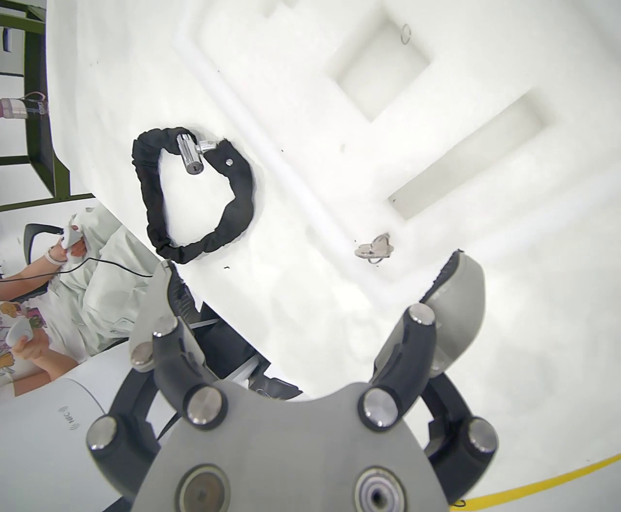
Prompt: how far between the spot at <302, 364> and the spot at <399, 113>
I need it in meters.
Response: Just about 0.317 m.

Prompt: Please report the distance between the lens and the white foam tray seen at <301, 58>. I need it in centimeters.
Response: It's roughly 16.1 cm from the lens.

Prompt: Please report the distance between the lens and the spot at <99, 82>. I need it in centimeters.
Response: It's about 33.3 cm away.

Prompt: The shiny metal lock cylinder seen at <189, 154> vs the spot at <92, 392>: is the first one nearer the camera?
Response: Yes.

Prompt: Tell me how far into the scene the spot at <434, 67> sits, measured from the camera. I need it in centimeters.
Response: I'd estimate 12.9 cm.

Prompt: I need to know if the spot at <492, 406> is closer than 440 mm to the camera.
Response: Yes.

